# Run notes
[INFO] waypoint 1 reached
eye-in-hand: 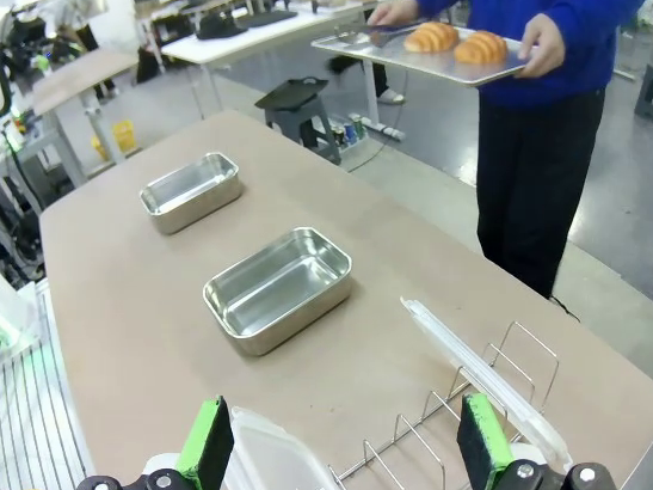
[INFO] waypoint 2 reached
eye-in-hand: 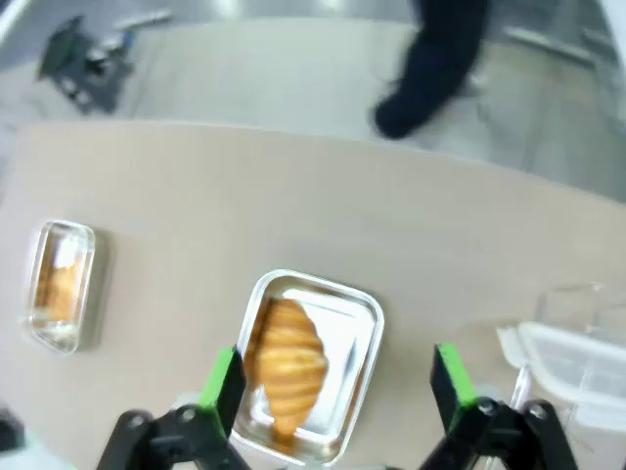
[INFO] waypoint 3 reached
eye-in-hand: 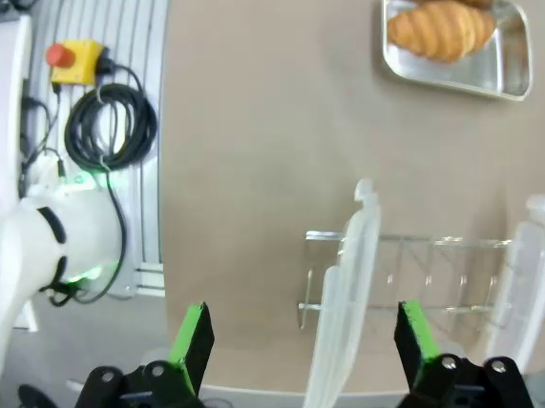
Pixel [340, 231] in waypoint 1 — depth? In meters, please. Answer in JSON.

{"value_m": 0.69}

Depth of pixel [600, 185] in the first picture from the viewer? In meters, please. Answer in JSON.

{"value_m": 2.04}

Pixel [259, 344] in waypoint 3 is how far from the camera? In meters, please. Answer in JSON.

{"value_m": 0.41}

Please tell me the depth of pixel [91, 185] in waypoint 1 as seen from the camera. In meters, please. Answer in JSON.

{"value_m": 0.99}

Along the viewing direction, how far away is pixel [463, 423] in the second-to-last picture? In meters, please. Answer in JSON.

{"value_m": 0.09}

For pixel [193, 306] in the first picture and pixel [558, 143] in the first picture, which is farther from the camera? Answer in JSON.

{"value": "pixel [558, 143] in the first picture"}

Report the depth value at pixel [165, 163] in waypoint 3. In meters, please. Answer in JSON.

{"value_m": 0.39}

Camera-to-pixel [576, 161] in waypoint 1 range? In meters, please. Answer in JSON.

{"value_m": 0.76}

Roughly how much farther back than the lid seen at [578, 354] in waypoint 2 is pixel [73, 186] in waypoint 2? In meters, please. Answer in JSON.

{"value_m": 0.18}

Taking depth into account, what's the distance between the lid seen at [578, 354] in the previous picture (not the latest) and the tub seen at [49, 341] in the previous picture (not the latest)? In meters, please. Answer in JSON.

{"value_m": 0.73}

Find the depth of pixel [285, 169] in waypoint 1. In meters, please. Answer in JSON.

{"value_m": 0.85}

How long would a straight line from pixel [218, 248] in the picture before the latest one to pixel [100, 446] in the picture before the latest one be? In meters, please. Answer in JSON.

{"value_m": 0.37}

